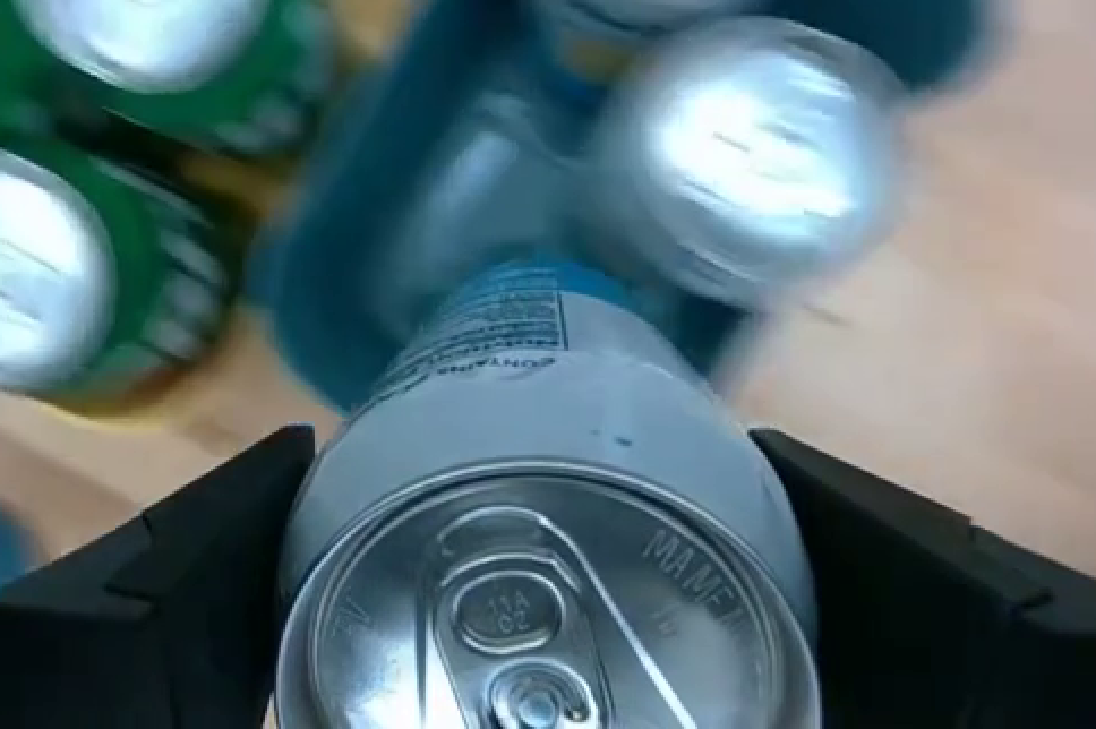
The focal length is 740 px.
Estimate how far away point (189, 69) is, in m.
0.158
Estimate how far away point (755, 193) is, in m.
0.164
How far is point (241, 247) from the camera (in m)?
0.241
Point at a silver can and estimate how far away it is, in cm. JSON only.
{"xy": [743, 195], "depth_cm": 16.5}
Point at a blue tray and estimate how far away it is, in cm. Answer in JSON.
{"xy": [463, 87], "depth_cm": 26.7}
